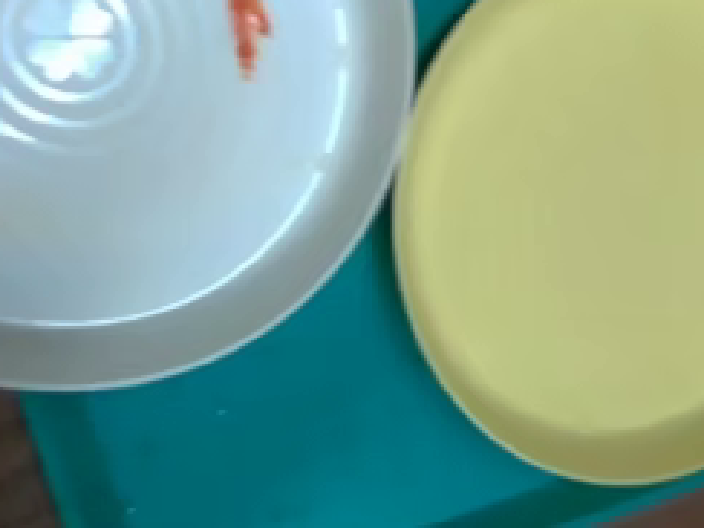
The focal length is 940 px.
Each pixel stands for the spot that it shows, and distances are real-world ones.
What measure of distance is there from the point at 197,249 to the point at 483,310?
95 millimetres

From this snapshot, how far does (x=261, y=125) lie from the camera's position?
0.938 ft

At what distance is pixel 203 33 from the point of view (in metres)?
0.281

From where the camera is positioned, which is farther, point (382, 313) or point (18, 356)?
point (382, 313)

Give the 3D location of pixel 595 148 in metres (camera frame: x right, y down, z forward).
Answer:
(0.084, -0.039, 0.318)

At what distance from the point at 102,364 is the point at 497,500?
14.4 cm

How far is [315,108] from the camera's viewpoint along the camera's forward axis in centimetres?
28.7

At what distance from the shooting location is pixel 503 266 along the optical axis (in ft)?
1.028

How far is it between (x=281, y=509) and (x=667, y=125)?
186mm

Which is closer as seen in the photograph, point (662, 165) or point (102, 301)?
point (102, 301)

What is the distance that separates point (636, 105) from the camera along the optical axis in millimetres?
319

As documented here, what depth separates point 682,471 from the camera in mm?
318

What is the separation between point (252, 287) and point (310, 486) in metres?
0.073

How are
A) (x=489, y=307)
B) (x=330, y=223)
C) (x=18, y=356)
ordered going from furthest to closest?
(x=489, y=307) > (x=330, y=223) > (x=18, y=356)

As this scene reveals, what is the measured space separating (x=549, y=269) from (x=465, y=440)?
66 millimetres

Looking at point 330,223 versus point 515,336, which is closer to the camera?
point 330,223

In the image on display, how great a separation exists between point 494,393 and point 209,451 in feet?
0.312

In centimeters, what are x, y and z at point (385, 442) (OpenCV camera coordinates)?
(1.2, 6.0, 31.3)

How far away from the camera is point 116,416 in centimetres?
29.3

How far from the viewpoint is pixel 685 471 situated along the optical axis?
31.8 cm

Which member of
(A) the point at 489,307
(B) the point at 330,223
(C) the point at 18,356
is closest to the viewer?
(C) the point at 18,356

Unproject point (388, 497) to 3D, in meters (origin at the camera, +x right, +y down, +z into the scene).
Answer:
(0.013, 0.080, 0.316)

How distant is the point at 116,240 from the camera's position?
27.8 centimetres
